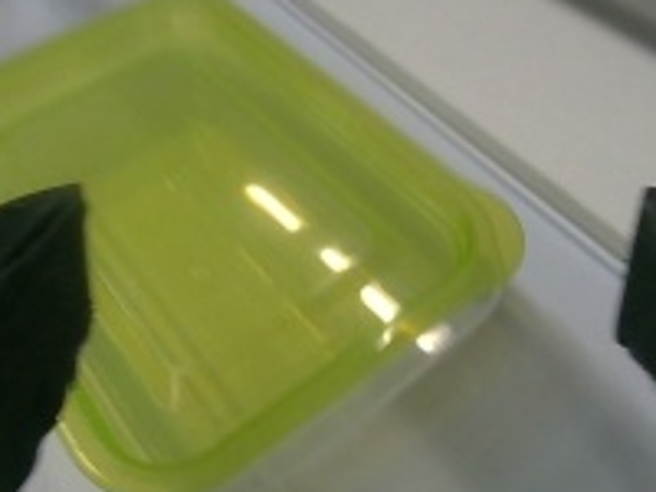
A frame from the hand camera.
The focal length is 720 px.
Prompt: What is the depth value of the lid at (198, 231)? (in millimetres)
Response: 233

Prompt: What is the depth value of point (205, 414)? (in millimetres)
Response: 196

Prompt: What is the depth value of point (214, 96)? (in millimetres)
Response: 272

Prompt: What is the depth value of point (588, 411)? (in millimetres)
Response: 198

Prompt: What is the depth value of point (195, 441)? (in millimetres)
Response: 192

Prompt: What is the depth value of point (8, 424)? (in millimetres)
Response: 69

